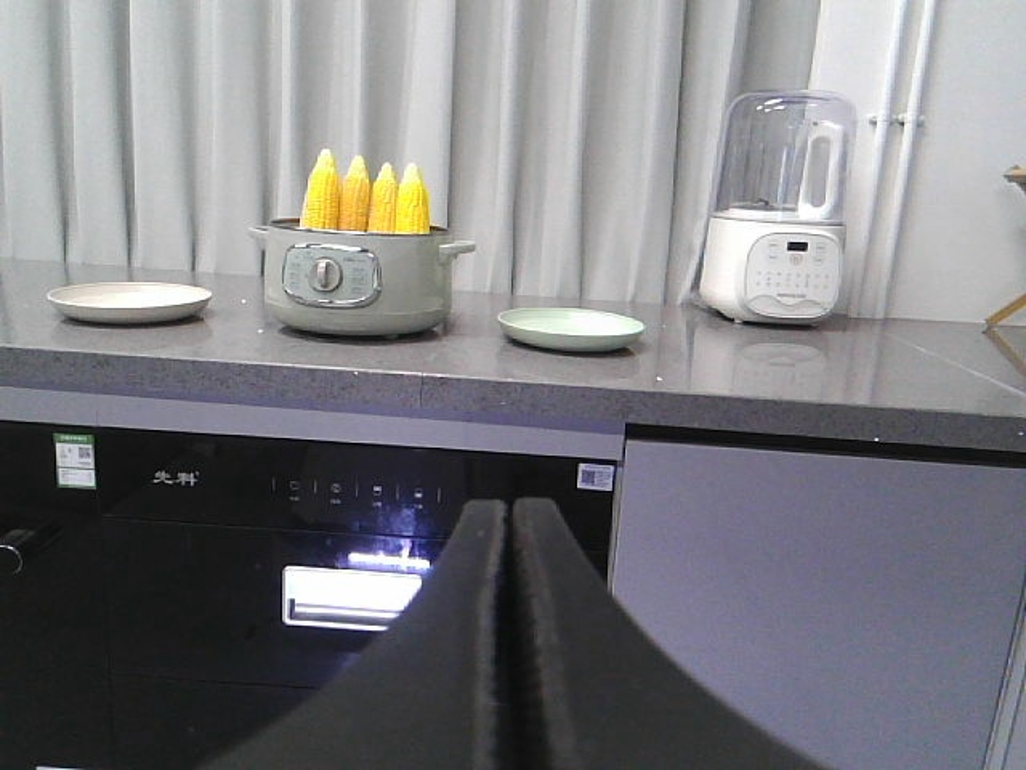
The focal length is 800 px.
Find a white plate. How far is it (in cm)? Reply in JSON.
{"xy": [606, 336], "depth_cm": 98.3}
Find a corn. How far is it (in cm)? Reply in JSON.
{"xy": [318, 215], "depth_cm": 107.7}
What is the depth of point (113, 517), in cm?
93.5
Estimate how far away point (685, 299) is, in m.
1.472
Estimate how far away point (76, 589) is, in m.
0.958
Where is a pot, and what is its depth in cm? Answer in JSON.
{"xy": [332, 281], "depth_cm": 94.9}
